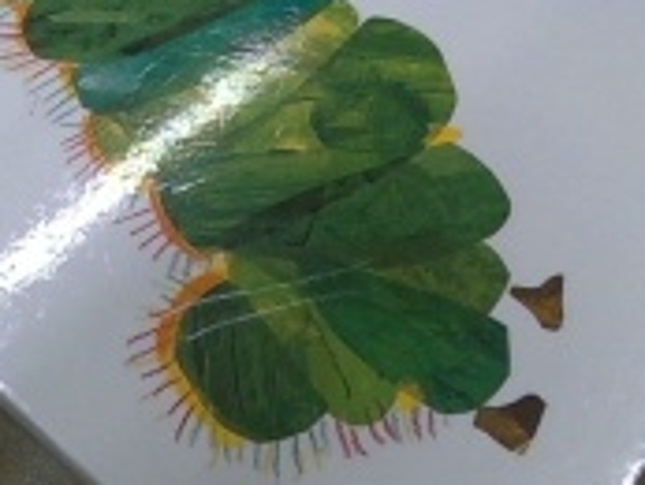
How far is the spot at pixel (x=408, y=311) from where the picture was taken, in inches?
Close to 3.5 inches.

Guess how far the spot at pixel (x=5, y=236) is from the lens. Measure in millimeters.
It's about 89 millimeters away.

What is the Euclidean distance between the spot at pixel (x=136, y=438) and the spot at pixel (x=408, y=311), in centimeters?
roughly 3.2 centimeters

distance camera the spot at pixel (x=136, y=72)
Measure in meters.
It's about 0.100 meters away.

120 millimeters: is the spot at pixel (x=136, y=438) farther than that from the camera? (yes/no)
No

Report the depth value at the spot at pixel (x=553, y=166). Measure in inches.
3.9 inches from the camera.

